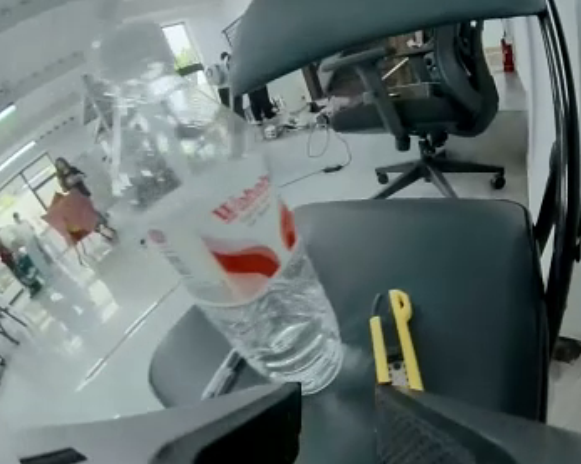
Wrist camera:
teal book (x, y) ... can't see any teal book
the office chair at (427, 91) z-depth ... 709 mm
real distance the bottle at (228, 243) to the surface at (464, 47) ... 954 mm
